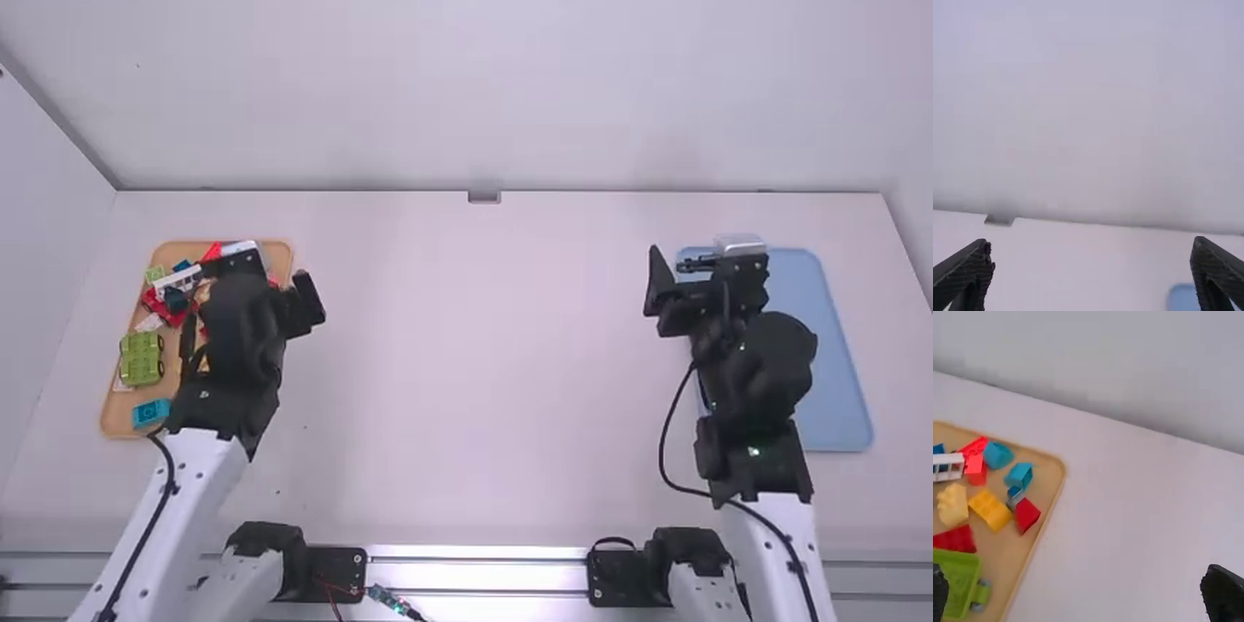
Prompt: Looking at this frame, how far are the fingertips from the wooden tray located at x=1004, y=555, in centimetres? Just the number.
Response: 26.7

